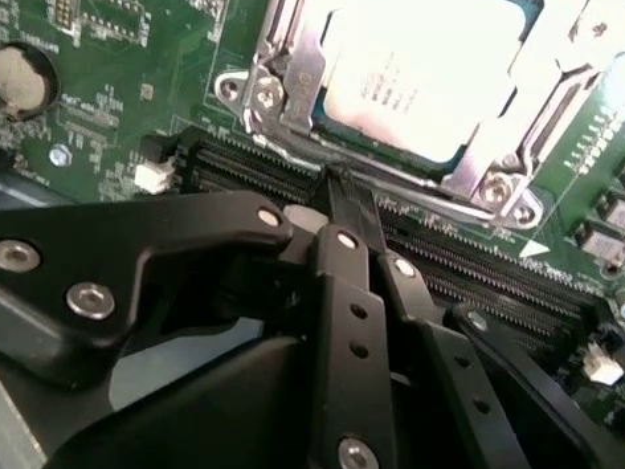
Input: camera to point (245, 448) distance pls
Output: 6.8cm
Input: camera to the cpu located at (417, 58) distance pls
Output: 13.4cm
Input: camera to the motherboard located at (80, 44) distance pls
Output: 16.1cm
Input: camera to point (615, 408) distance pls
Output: 18.7cm
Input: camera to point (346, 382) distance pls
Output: 7.6cm
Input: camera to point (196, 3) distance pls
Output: 14.7cm
